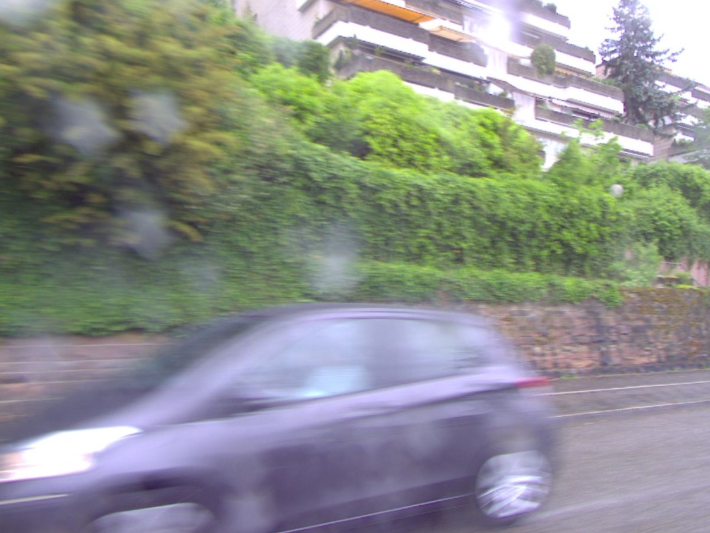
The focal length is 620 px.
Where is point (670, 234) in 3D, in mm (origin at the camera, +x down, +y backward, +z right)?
(-907, -19081, 9516)

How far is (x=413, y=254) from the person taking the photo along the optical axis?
12.2 meters

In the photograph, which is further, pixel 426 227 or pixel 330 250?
pixel 426 227

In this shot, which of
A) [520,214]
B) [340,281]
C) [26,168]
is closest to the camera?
[26,168]

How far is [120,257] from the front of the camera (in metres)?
8.95

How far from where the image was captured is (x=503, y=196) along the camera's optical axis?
42.6 feet

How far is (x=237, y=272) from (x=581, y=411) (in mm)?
6248

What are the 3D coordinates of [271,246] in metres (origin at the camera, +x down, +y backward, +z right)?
(-0.30, -10.17, -1.36)

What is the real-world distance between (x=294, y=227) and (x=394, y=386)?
23.4 feet

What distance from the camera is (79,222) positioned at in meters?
8.67

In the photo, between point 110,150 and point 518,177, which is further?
point 518,177

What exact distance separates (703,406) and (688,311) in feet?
21.8

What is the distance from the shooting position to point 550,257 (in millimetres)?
14393

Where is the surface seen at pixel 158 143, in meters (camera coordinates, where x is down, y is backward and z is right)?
(-1.51, -8.08, -2.55)

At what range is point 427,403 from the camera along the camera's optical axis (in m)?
3.85

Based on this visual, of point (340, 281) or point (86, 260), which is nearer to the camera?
point (86, 260)

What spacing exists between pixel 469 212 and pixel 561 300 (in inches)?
110

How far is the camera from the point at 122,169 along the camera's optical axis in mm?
8107

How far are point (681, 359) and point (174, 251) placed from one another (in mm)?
12420

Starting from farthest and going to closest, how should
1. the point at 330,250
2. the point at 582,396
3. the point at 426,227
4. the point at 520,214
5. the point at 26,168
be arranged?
the point at 520,214 > the point at 426,227 > the point at 330,250 > the point at 26,168 > the point at 582,396

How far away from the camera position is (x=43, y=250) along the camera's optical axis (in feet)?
27.7

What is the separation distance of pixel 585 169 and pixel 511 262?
3.49 m

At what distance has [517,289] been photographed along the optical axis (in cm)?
1254
